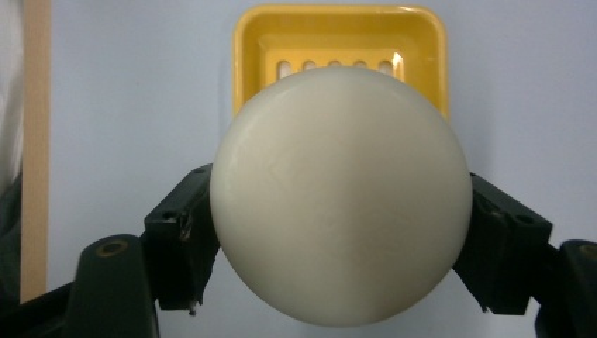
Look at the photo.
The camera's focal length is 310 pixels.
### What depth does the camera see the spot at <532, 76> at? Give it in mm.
223 mm from the camera.

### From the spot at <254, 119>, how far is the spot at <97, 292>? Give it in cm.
Looks like 4.3 cm.

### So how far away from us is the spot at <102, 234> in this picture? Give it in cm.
I'd estimate 20.9 cm.

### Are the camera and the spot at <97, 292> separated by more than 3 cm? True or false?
true

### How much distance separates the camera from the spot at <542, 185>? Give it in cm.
Somewhere near 22.4 cm.

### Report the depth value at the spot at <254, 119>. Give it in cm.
Estimated at 6.8 cm.

